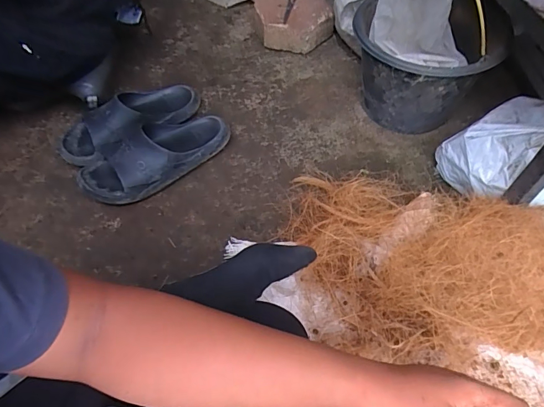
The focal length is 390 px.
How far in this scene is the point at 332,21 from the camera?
1.00 meters

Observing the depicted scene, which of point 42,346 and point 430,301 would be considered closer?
point 42,346

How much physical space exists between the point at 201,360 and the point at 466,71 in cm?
62.4

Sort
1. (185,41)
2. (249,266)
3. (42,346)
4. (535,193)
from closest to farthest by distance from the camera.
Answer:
(42,346) < (249,266) < (535,193) < (185,41)

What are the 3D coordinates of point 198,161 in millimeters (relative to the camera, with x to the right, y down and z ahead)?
(-150, -86, 787)

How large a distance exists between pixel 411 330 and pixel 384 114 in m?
0.46

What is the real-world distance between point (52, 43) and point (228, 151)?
417 mm

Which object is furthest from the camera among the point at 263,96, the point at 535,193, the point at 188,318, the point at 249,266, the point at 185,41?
the point at 185,41

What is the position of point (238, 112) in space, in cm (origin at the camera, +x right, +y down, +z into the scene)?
(-7.8, -21.3, 90.3)

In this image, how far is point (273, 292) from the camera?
62.1cm

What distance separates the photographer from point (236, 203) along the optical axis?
0.75 metres

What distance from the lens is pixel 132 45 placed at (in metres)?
1.00

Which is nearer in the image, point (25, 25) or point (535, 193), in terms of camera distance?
point (535, 193)

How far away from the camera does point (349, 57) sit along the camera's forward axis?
0.99 m

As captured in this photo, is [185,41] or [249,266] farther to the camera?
[185,41]

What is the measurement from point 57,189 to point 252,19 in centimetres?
70.2

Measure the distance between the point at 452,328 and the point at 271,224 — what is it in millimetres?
341

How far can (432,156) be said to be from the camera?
79.2 centimetres

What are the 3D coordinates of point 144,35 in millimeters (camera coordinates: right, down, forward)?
(-356, -471, 1085)

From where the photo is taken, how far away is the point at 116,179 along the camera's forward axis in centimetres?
74.1

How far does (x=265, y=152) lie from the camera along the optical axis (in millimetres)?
820

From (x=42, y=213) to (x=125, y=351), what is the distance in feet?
1.78

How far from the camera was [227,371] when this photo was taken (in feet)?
1.12
